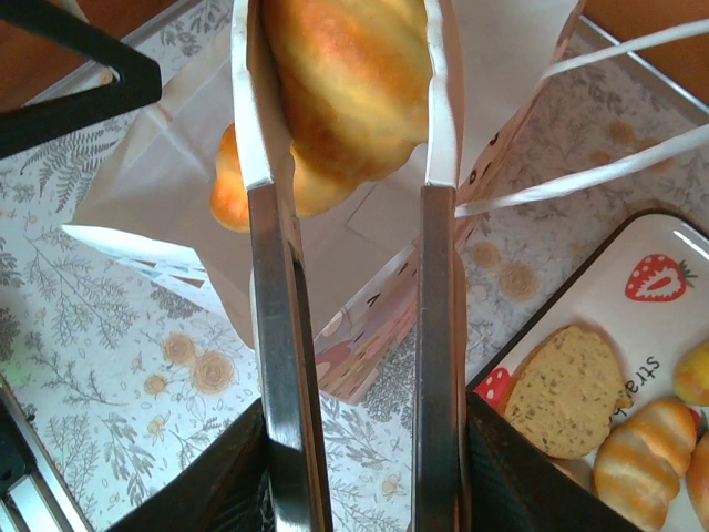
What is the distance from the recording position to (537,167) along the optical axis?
44.6cm

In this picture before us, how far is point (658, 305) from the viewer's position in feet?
1.307

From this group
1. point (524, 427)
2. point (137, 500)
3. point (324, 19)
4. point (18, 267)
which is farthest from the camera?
point (18, 267)

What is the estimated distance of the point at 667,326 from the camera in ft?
1.289

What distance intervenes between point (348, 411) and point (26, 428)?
303 millimetres

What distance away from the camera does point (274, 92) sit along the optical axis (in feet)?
0.365

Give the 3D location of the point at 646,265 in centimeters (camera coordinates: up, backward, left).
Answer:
(0.4, -40.8, -27.7)

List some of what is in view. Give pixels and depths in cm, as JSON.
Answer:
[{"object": "brown slice", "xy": [566, 389], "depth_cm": 36.2}, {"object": "croissant", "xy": [346, 78], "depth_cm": 10.9}]

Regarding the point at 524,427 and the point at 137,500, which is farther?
the point at 137,500

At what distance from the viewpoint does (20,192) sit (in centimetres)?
46.9

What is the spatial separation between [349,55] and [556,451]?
13.98 inches

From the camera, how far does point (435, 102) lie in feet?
0.312

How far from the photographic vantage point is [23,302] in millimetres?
434

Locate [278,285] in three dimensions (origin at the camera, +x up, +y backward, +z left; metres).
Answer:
(-0.003, -0.084, 0.015)

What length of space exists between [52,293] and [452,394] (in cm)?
48.5

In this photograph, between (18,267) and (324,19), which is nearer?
(324,19)

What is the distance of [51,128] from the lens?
0.469 feet

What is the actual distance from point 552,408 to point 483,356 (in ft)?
0.232
